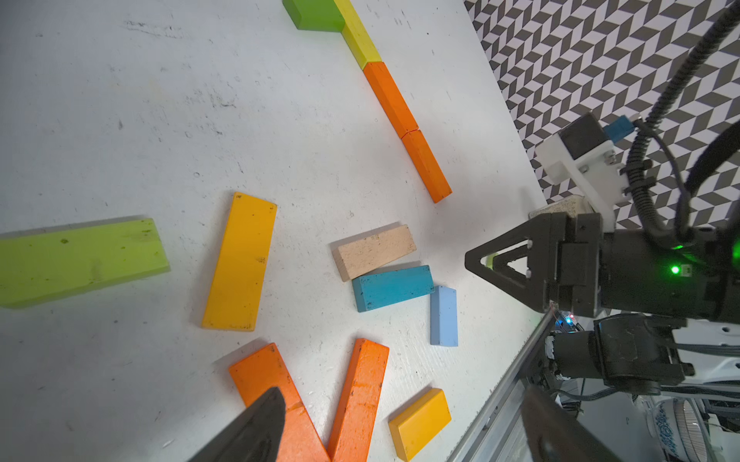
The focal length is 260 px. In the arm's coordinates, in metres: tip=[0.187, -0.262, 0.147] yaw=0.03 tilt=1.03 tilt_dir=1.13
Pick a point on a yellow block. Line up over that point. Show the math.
Yellow block: pixel (232, 307)
Going straight down, the gripper lands at: (290, 377)
Error right in the picture ~ -0.044 m
Error up in the picture ~ 0.039 m
Picture right, in the arm's axes = (cos(yaw), sin(yaw)) = (cos(0.03), sin(0.03)) = (1.000, 0.030)
Picture up, in the arm's axes = (-sin(yaw), cos(yaw)) = (-0.030, 1.000)
Move = error right * picture right + error up * picture up = -0.044 * (1.000, 0.030) + 0.039 * (-0.030, 1.000) = (-0.045, 0.038) m
New position = tip + move = (0.187, -0.262) + (-0.045, 0.038) = (0.142, -0.224) m
Distance to move = sqrt((-0.045)**2 + 0.038**2) = 0.059 m
Lined up before moving (within 0.02 m)? 0.059 >= 0.02, so no
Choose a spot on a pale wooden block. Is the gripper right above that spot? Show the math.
Pale wooden block: pixel (366, 254)
Going straight down, the gripper lands at: (290, 377)
Error right in the picture ~ 0.057 m
Error up in the picture ~ 0.096 m
Picture right, in the arm's axes = (cos(yaw), sin(yaw)) = (cos(0.03), sin(0.03)) = (1.000, 0.030)
Picture up, in the arm's axes = (-sin(yaw), cos(yaw)) = (-0.030, 1.000)
Move = error right * picture right + error up * picture up = 0.057 * (1.000, 0.030) + 0.096 * (-0.030, 1.000) = (0.054, 0.098) m
New position = tip + move = (0.187, -0.262) + (0.054, 0.098) = (0.241, -0.164) m
Distance to move = sqrt(0.054**2 + 0.098**2) = 0.112 m
Lined up (within 0.02 m)? 0.112 >= 0.02, so no
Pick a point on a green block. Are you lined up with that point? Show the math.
Green block: pixel (314, 15)
Going straight down, the gripper lands at: (290, 377)
Error right in the picture ~ -0.028 m (measured in the arm's xy plane; from this camera angle, the point appears right of the landing spot)
Error up in the picture ~ 0.332 m
Picture right, in the arm's axes = (cos(yaw), sin(yaw)) = (cos(0.03), sin(0.03)) = (1.000, 0.030)
Picture up, in the arm's axes = (-sin(yaw), cos(yaw)) = (-0.030, 1.000)
Move = error right * picture right + error up * picture up = -0.028 * (1.000, 0.030) + 0.332 * (-0.030, 1.000) = (-0.038, 0.331) m
New position = tip + move = (0.187, -0.262) + (-0.038, 0.331) = (0.149, 0.069) m
Distance to move = sqrt((-0.038)**2 + 0.331**2) = 0.333 m
Lined up (within 0.02 m)? 0.333 >= 0.02, so no
